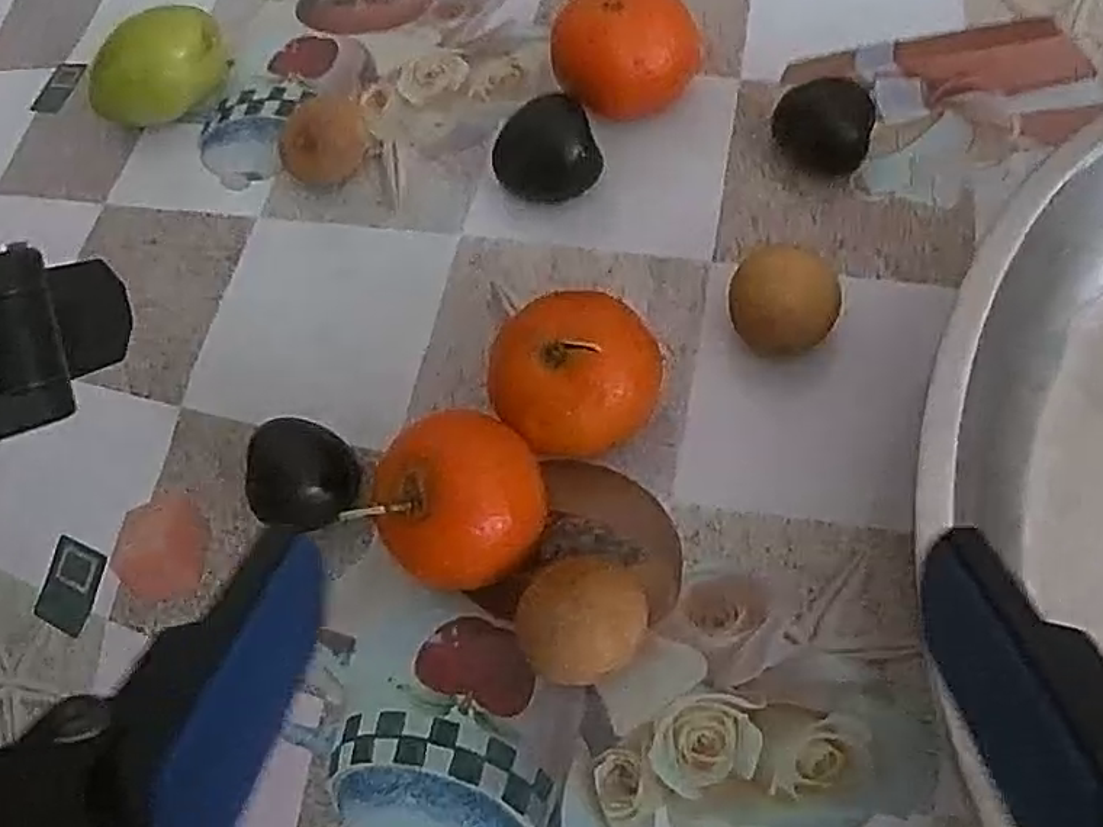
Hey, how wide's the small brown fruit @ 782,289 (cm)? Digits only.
2.5
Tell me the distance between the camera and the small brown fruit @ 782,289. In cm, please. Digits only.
19.2
